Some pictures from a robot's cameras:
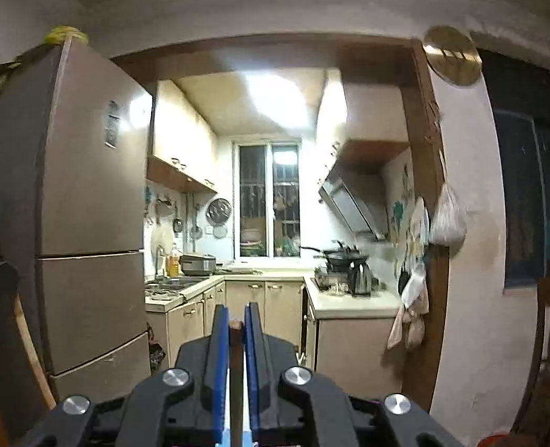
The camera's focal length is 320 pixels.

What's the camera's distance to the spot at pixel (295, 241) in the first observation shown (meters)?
About 3.60 m.
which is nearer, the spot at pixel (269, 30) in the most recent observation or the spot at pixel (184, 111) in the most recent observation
The spot at pixel (269, 30) in the most recent observation.
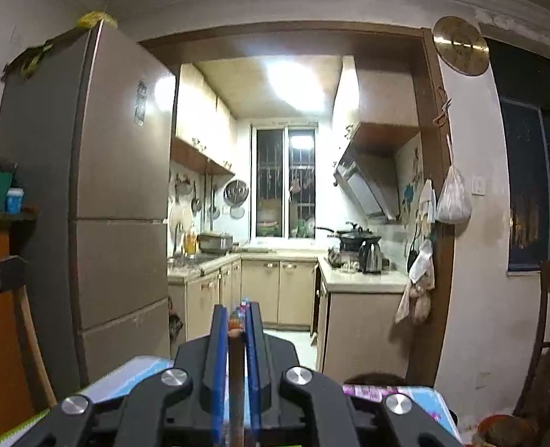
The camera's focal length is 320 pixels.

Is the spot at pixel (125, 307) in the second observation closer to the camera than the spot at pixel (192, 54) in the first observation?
Yes.
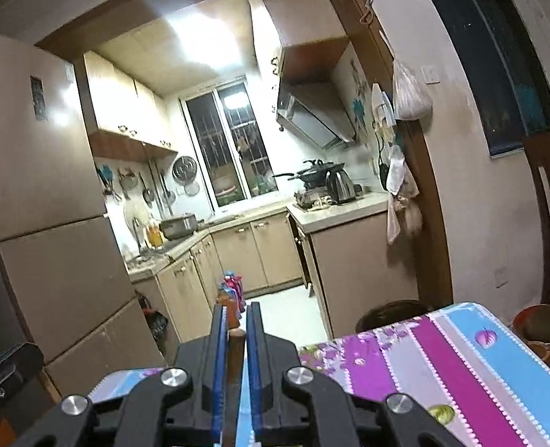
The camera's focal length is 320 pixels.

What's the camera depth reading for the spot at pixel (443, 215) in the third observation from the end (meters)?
About 1.25 m.
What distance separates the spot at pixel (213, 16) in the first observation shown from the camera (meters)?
About 1.40 m.
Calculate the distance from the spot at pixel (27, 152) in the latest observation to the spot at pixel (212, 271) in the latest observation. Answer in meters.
About 2.03 m.
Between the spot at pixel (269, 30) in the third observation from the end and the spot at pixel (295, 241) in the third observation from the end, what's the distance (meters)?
About 2.51 m.
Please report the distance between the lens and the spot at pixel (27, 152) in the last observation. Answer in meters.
About 0.74 m.
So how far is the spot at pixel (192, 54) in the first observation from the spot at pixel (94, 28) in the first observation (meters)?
About 0.72 m.
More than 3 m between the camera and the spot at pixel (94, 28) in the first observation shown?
No.
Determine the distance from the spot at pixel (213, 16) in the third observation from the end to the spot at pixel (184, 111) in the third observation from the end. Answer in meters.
About 1.14 m.
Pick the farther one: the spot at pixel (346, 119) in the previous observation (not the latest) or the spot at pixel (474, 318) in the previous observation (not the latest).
The spot at pixel (346, 119) in the previous observation (not the latest).
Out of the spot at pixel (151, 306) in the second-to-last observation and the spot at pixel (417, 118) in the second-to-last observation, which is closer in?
The spot at pixel (151, 306) in the second-to-last observation.
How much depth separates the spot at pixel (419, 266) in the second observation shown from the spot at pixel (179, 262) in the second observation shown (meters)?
About 0.85 m.
